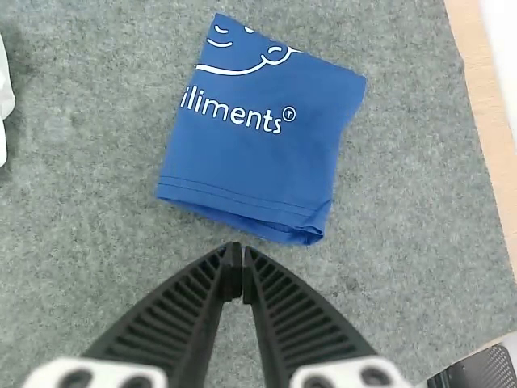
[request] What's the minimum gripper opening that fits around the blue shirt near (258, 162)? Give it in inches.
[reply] Close to 5.2 in.
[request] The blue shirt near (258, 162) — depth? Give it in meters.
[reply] Maybe 0.282 m.
